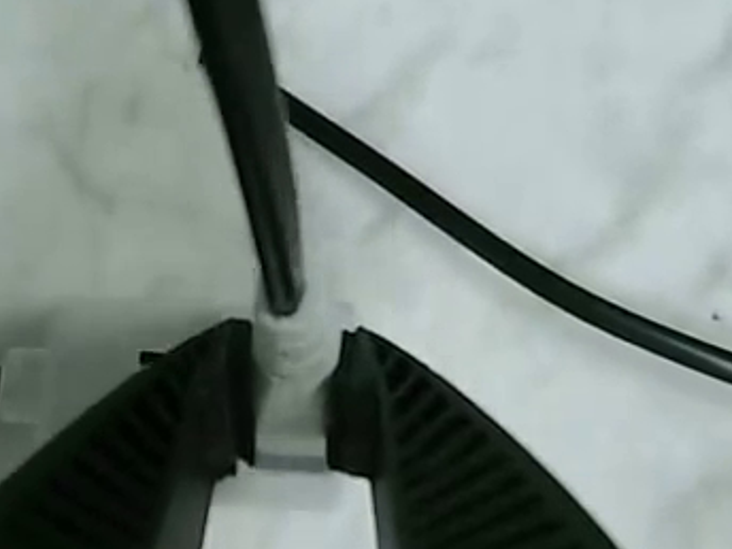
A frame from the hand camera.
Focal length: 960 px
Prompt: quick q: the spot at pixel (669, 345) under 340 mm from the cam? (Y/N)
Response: Y

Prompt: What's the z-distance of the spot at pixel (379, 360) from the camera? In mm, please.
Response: 128 mm

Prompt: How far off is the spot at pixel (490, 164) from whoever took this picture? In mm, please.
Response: 173 mm

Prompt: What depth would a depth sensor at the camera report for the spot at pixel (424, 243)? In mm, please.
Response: 170 mm

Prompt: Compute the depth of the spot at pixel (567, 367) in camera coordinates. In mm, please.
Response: 169 mm

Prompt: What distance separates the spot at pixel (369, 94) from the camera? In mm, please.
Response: 172 mm

